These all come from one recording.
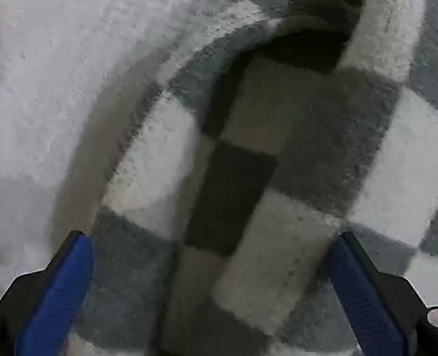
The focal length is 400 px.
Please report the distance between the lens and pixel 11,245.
0.157 meters
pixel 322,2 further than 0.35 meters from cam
no
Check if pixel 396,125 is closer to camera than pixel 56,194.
yes
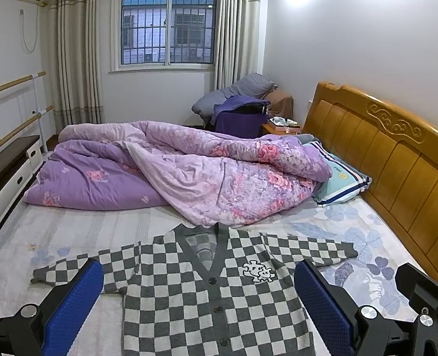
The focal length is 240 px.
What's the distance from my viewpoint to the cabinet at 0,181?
1.362 meters
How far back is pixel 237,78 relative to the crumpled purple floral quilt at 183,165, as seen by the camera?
1.925 meters
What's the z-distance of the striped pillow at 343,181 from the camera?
1.282 meters
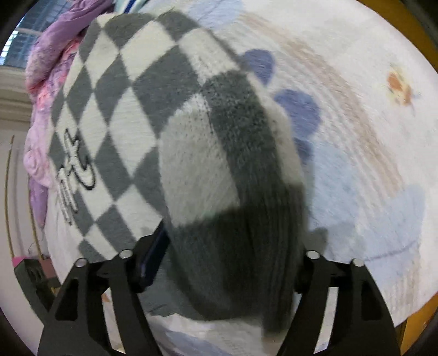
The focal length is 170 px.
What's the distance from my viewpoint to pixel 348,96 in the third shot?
0.078 meters
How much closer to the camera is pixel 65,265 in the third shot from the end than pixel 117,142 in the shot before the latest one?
1.217 meters
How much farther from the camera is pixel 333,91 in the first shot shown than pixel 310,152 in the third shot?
0.035 meters
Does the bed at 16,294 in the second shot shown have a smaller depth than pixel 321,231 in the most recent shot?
no
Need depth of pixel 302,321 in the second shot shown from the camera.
0.623 meters
